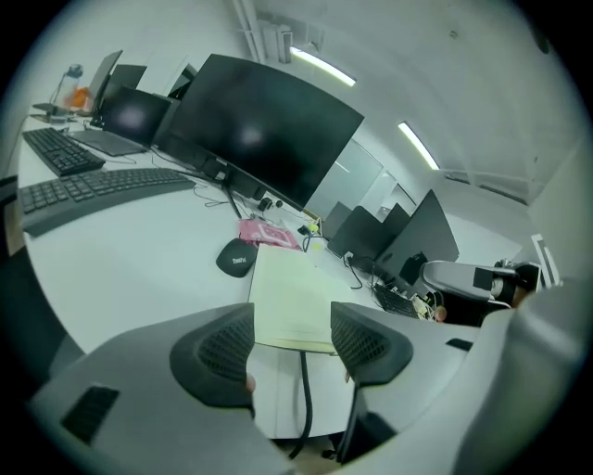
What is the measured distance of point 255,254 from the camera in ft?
0.837

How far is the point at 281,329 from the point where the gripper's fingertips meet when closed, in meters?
0.098

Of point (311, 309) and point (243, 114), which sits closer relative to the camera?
point (311, 309)

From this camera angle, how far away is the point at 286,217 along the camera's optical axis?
29.21 inches

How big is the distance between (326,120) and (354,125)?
87 millimetres

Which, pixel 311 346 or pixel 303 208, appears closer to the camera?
pixel 311 346

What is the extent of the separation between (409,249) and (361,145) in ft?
10.673

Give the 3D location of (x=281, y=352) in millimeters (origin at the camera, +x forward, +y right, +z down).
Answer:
(147, -18, 148)

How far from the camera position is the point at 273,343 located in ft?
0.486

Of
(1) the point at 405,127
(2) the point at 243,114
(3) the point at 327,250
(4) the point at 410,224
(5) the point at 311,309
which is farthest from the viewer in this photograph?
(1) the point at 405,127

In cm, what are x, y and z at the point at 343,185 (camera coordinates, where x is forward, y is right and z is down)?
(304.4, 108.7, -113.3)

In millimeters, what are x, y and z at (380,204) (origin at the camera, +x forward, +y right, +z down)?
(3218, 2135, -758)

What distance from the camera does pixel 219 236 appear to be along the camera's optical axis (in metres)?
0.271

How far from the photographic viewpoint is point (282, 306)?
20.0 cm

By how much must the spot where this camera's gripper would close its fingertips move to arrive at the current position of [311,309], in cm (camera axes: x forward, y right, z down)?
(11.2, 1.9, 7.4)

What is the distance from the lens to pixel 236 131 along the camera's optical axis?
14.51 inches

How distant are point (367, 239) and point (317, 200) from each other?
2663mm

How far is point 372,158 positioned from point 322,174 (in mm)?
3403

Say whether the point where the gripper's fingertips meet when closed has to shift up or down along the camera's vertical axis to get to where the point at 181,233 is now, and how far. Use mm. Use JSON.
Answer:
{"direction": "up", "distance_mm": 56}

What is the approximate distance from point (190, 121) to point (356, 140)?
3.414 m

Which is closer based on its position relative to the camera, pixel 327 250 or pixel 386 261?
pixel 386 261

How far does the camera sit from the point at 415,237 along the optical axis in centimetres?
48.6

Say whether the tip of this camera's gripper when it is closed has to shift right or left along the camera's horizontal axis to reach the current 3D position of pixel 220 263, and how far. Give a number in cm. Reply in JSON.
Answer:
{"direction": "left", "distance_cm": 12.6}

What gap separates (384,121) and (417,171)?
1.608m

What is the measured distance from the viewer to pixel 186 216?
255mm

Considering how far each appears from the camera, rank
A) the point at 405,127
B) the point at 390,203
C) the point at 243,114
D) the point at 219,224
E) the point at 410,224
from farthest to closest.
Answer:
the point at 390,203, the point at 405,127, the point at 410,224, the point at 243,114, the point at 219,224

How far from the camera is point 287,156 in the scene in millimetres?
393
